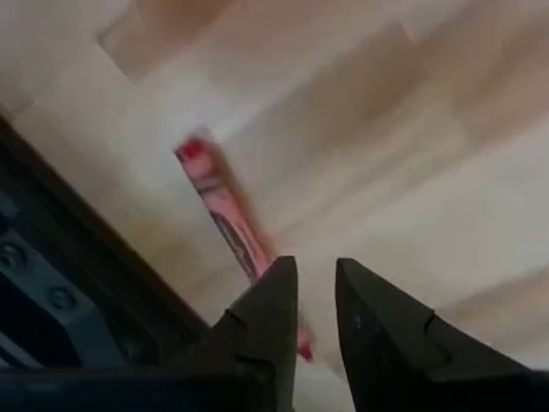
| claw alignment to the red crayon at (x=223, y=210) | Left 2.7 cm, then up 0.5 cm. |
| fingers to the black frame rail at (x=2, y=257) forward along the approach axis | 2.6 cm. |
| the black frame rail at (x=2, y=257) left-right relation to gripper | Left. |
